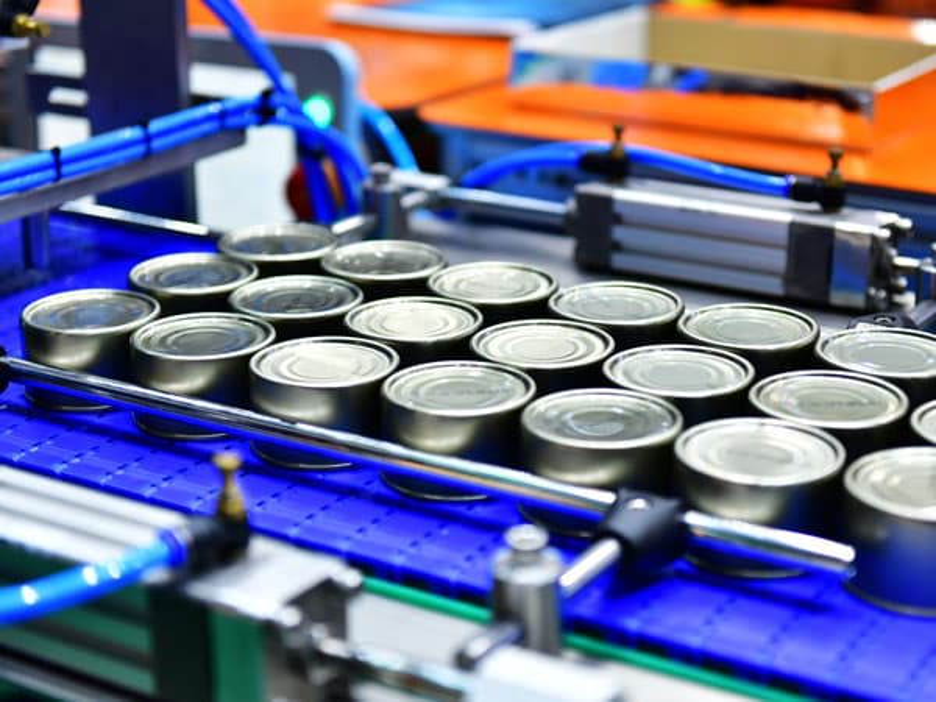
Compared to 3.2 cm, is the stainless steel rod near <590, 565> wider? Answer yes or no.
No.

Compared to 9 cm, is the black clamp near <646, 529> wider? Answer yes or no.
No.

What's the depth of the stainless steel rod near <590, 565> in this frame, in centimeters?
104.5

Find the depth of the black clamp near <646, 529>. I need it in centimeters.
107.0

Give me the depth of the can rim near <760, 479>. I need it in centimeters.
110.4

